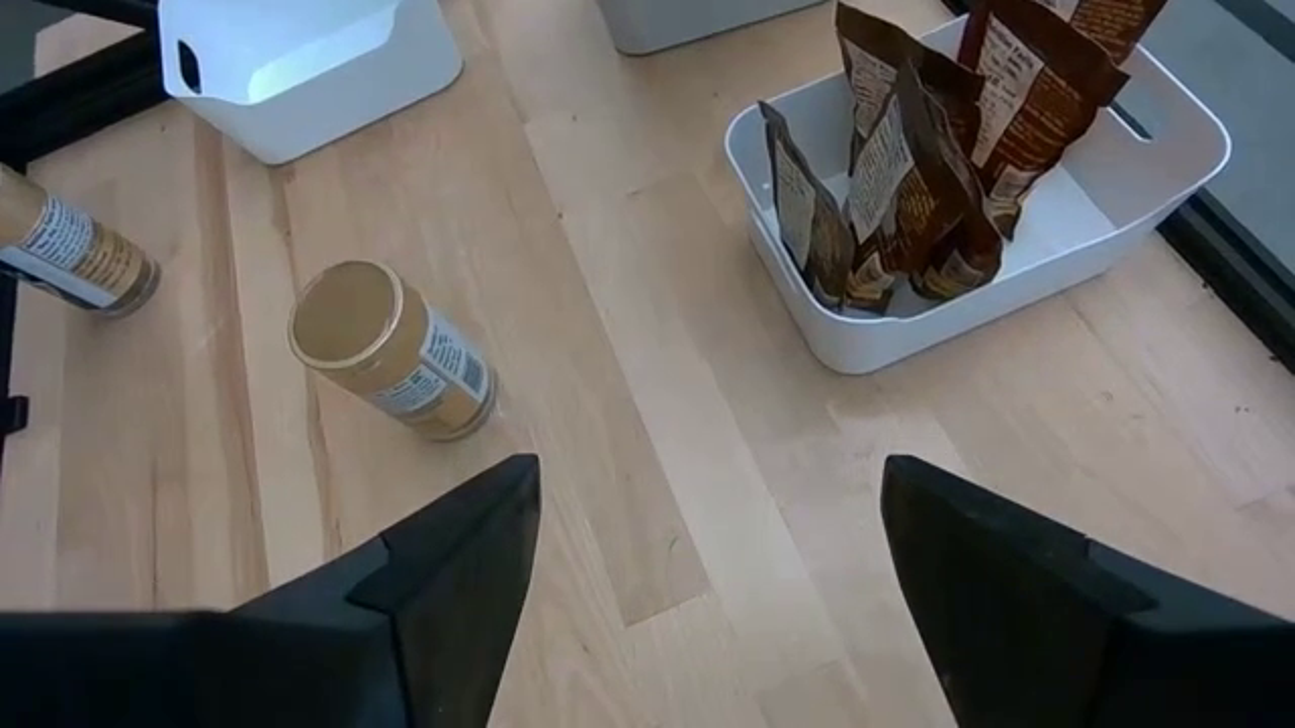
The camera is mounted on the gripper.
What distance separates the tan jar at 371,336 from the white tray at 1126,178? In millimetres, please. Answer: 383 millimetres
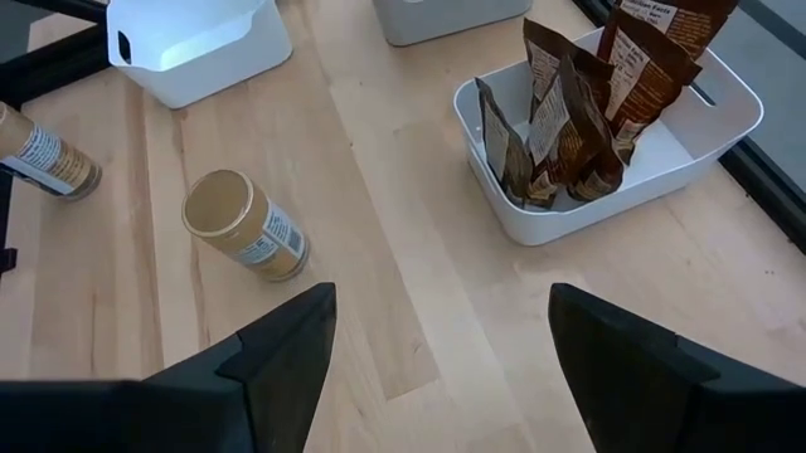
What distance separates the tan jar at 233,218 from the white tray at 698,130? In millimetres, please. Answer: 384 millimetres
